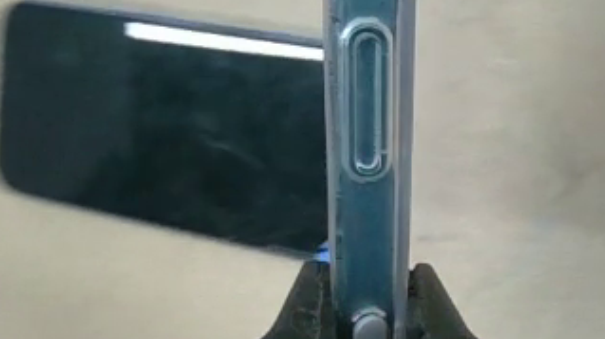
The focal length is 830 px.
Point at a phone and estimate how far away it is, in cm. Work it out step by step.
Pixel: (162, 110)
Edge pixels: (151, 221), (181, 19)
Size in the image = sqrt((181 - 151)^2 + (221 - 19)^2) = 204 px
Real size: about 7.1 cm
Depth = focal length * real size / size in the image = 830 * 7.1 / 204 = 28.9 cm
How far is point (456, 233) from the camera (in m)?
0.26
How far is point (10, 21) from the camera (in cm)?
30.0
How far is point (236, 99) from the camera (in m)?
0.27
